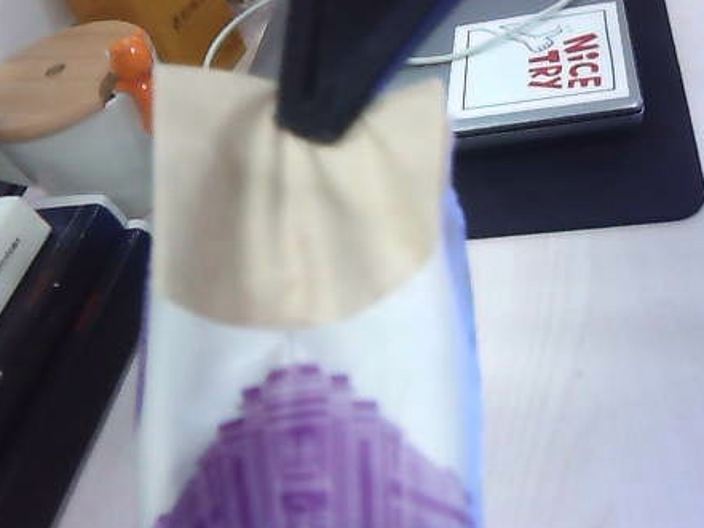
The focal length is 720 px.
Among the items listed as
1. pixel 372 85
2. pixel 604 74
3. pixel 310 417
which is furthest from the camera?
pixel 604 74

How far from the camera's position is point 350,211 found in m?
0.11

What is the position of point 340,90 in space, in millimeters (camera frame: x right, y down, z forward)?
(-2, -27, 117)

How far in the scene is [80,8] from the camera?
46.8 centimetres

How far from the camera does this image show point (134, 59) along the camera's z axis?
0.37 m

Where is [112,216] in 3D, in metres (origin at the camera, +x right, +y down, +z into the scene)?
(-0.118, -0.023, 0.371)

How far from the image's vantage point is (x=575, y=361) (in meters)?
0.28

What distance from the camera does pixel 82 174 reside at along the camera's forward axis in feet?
1.31

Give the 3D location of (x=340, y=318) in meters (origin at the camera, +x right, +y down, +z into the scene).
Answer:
(-0.001, 0.007, 0.093)

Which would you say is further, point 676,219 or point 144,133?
point 144,133

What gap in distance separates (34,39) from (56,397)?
24.8 cm

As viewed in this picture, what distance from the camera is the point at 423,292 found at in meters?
0.10

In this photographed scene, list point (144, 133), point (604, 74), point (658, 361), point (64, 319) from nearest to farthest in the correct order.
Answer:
point (658, 361) → point (64, 319) → point (604, 74) → point (144, 133)

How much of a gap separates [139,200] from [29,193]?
9.6 centimetres

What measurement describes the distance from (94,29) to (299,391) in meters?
0.40

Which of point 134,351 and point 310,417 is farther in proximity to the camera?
point 134,351

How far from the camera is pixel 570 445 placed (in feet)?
0.84

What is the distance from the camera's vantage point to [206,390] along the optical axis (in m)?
0.09

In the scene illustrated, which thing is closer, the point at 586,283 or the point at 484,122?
the point at 586,283

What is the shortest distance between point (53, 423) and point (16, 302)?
0.189 feet

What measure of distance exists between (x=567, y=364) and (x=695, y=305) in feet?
0.19

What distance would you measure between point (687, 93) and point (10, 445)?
35.8cm

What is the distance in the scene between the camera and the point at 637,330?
0.922ft
